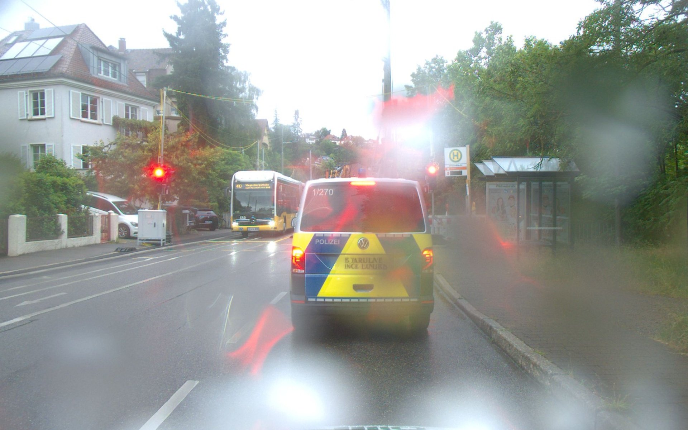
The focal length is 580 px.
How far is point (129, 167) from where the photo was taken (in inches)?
1129

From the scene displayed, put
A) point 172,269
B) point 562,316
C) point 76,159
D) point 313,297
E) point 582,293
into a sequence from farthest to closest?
point 76,159
point 172,269
point 582,293
point 562,316
point 313,297

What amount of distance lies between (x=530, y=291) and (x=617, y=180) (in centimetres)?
952

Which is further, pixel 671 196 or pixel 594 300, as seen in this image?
pixel 671 196

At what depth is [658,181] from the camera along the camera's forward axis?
17748 mm

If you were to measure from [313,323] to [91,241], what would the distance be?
1704 centimetres

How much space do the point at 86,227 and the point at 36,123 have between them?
1620 centimetres

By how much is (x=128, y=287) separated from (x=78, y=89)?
27.5m

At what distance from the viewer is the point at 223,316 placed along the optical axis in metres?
8.55

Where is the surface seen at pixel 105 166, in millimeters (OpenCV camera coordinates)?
(-12006, -2126, 28505)

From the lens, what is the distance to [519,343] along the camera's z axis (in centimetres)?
635

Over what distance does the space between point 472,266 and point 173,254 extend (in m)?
10.1

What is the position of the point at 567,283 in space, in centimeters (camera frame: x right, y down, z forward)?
(433, 136, 1152)

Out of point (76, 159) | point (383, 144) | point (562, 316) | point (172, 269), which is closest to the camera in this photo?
point (562, 316)

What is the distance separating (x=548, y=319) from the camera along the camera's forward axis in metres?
7.56

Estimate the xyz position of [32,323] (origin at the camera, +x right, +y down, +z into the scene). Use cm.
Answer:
(-422, 142, 769)

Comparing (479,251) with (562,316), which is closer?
(562,316)

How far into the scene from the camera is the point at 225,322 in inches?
315

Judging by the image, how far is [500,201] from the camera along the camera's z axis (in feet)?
62.6

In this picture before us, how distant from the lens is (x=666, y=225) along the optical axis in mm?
18242

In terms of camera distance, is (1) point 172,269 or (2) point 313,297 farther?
(1) point 172,269

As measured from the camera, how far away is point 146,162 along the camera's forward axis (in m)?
28.1

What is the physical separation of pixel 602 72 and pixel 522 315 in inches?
267
